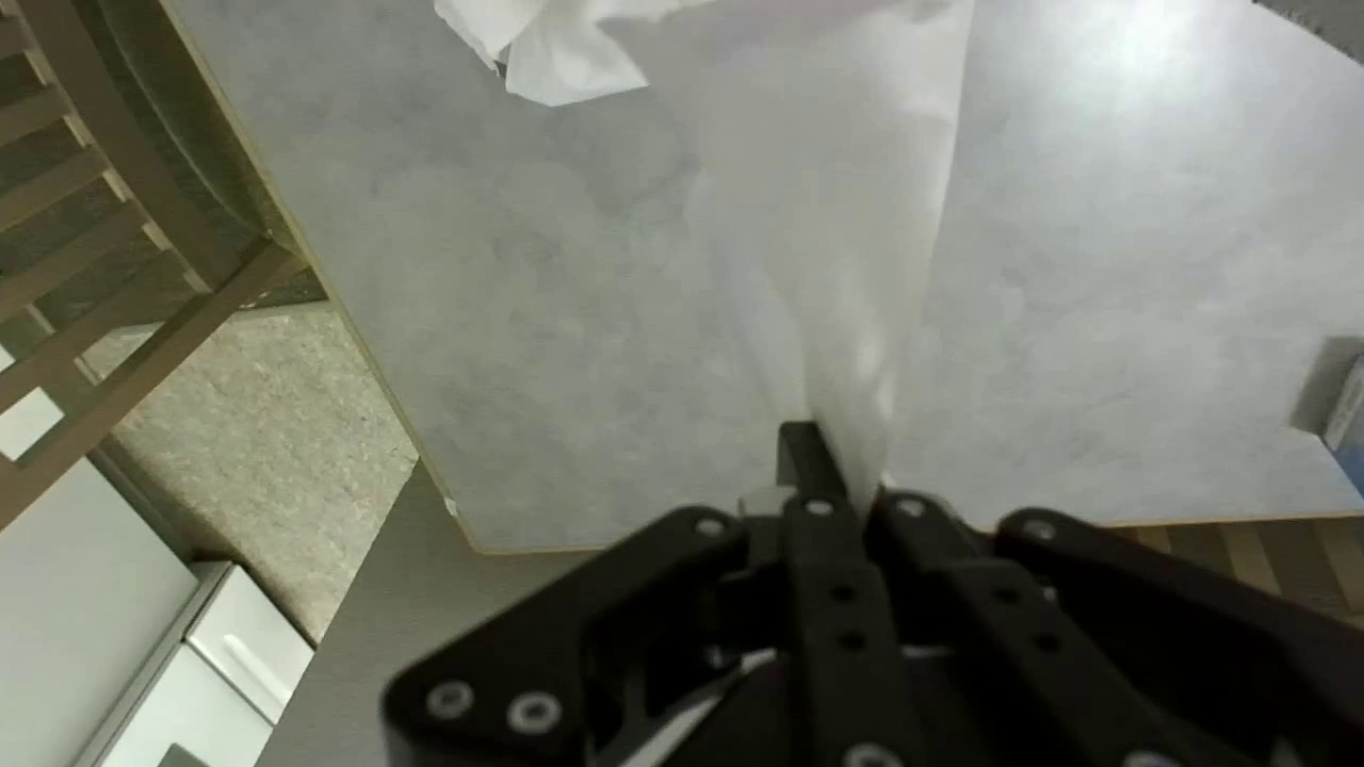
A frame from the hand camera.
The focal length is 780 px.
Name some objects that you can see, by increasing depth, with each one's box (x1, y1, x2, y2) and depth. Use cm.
brown wooden chair: [0, 0, 302, 528], 75.2 cm
white appliance: [75, 562, 312, 767], 219.1 cm

